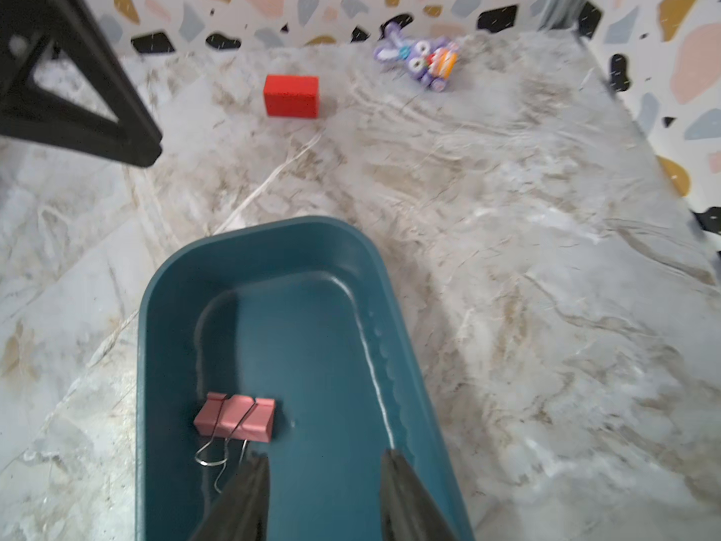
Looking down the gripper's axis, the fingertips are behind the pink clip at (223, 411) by 0.11m.
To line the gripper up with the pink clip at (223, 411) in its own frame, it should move 0.07m to the left and 0.10m down.
